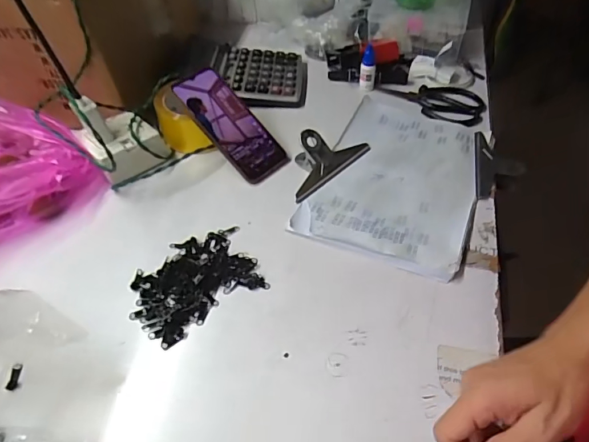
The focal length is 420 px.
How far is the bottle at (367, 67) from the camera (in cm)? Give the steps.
Opposite edges: (370, 42), (366, 91)
Physical size across the line of sight ~ 8.1 cm
Size in pixels = sqrt((370 - 366)**2 + (91 - 42)**2) = 49 px
Distance from the camera = focal length * physical size / size in pixels = 420 * 8.1 / 49 = 69.4 cm
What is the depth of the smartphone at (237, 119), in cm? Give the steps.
Opposite edges: (188, 78), (272, 175)
Physical size across the line of sight ~ 17.6 cm
Size in pixels = sqrt((272 - 188)**2 + (175 - 78)**2) = 128 px
Distance from the camera = focal length * physical size / size in pixels = 420 * 17.6 / 128 = 57.8 cm
